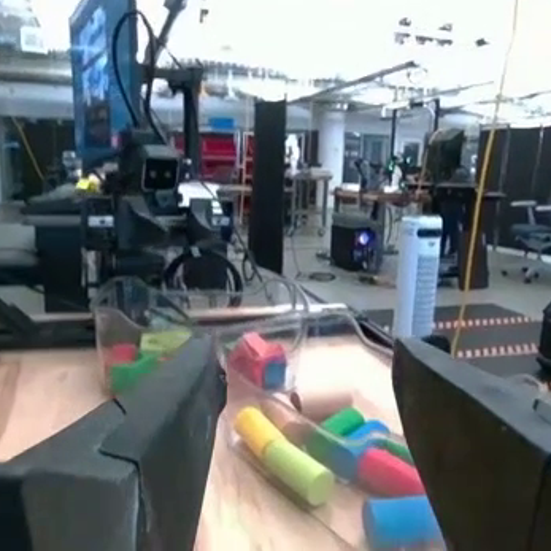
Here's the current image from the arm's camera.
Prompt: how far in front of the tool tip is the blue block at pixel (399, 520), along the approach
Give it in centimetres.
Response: Approximately 17.9 cm

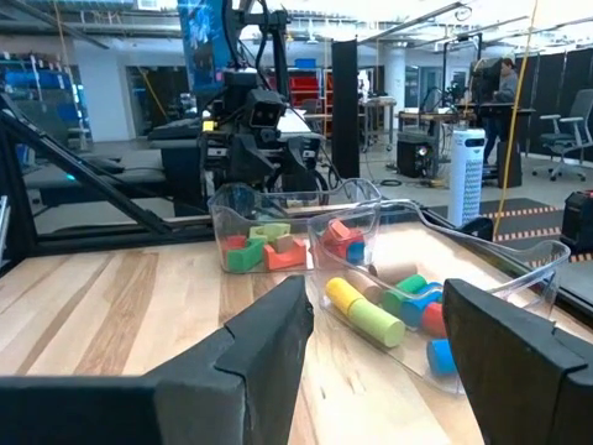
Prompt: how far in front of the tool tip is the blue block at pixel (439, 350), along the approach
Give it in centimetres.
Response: Approximately 20.5 cm

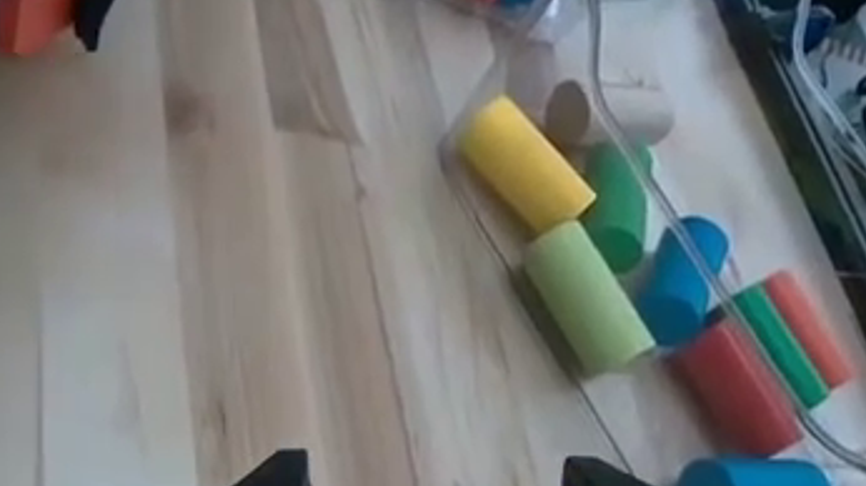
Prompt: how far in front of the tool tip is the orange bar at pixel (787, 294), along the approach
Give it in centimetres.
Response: Approximately 27.5 cm

